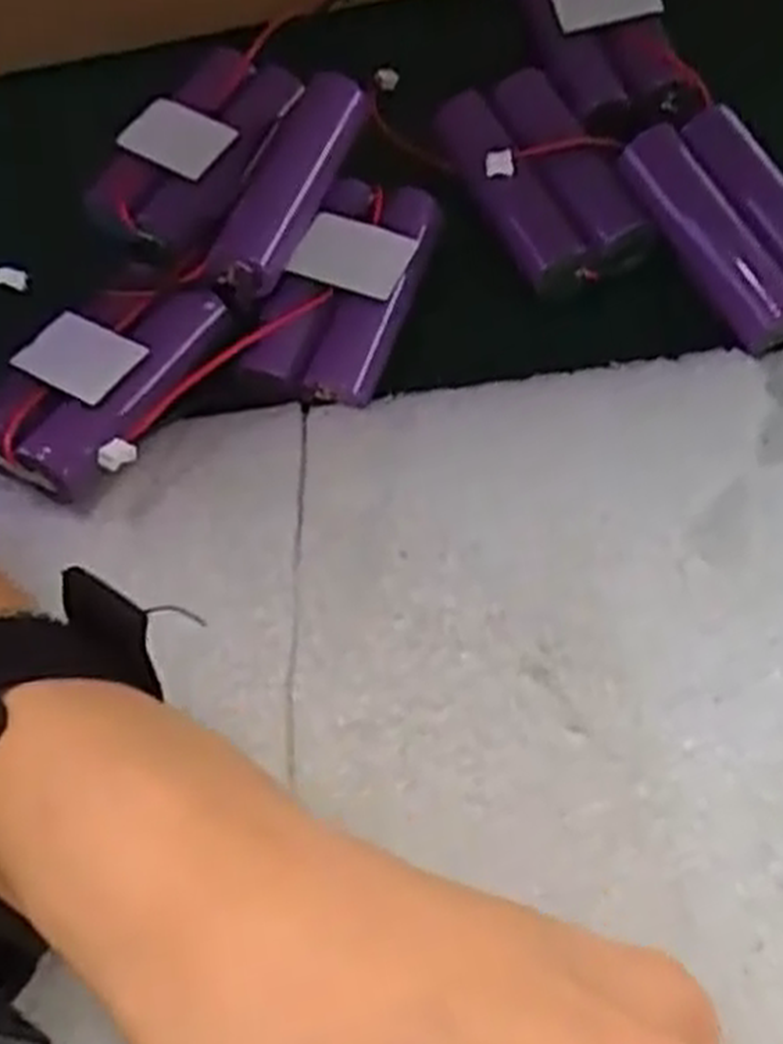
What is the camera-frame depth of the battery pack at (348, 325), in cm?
28.5
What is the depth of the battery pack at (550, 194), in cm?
29.6
